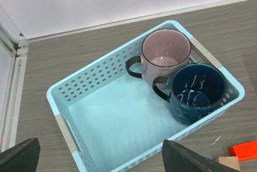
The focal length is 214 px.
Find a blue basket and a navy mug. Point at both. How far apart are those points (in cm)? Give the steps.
Blue basket: pixel (92, 77), depth ≈ 45.0 cm
Navy mug: pixel (195, 89), depth ≈ 42.1 cm
Gap across the image ≈ 20.8 cm
Depth gap = 45.0 − 42.1 = 2.9 cm
Distance = √(gap across the image² + depth gap²) = √(20.8² + 2.9²) = 21.0 cm
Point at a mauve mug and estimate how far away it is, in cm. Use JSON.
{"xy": [165, 47], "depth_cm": 43.0}
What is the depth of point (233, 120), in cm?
40.3
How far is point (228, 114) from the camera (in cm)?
40.9
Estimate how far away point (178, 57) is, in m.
0.427
